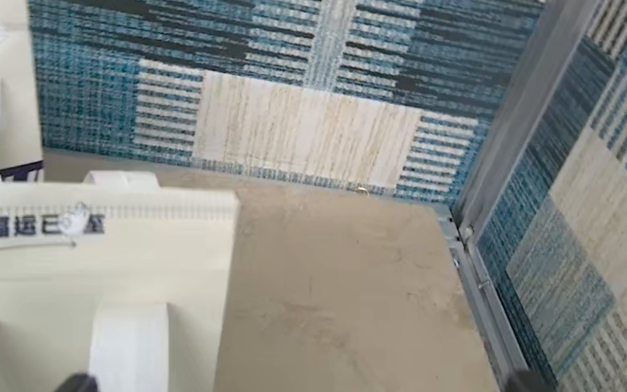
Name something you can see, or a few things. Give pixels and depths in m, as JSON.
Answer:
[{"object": "bag", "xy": [39, 278], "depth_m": 0.184}]

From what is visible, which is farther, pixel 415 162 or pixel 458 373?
pixel 415 162

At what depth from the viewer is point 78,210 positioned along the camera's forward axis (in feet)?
0.584

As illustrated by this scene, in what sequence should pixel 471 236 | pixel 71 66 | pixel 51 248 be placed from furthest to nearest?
pixel 471 236 > pixel 71 66 > pixel 51 248

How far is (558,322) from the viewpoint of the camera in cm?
56.4

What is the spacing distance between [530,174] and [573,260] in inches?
4.23

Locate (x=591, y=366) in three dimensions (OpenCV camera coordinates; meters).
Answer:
(0.247, 0.137, 0.519)

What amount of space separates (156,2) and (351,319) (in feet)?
1.147

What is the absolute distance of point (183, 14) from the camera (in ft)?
1.771

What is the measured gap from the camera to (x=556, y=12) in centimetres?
53.2

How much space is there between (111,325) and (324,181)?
50.6 cm

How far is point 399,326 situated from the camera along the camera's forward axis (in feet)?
1.775

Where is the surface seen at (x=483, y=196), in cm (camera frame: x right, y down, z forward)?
(20.9, -0.4, 68.1)

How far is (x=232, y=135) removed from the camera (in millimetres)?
635

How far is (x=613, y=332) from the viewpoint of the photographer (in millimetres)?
493

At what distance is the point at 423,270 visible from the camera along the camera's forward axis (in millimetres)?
601

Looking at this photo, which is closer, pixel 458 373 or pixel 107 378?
pixel 107 378

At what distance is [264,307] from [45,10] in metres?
0.352
